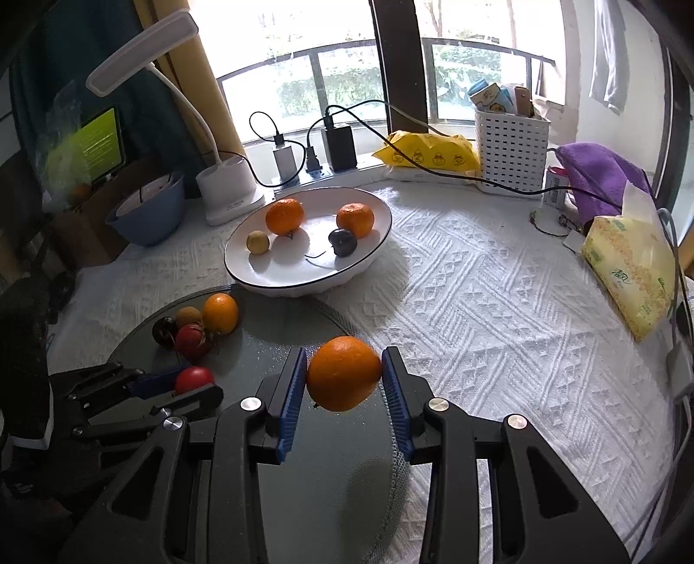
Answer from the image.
> Estimate the true distance between the dark plum at pixel (343, 242) and the white basket at pixel (512, 152). Measure in cm.
24.8
> I need the actual distance from the spot at (141, 258) to the spot at (179, 109), not the on-screen one. Measure in cm.
26.7
> Let me know the depth of the white basket at pixel (512, 152). Measure in cm.
25.6
> what is distance of the dark plum at pixel (343, 242) to the camera
Measure in cm.
24.2
> Depth order question: does the yellow bag at pixel (430, 152) come after the orange at pixel (343, 380) going away from the camera? Answer yes or no.
Yes.
> Which is nearer in depth, the spot at (169, 309) or the spot at (345, 316)?
spot at (345, 316)
> Camera distance of the small yellow fruit at pixel (258, 241), in cm?
27.5
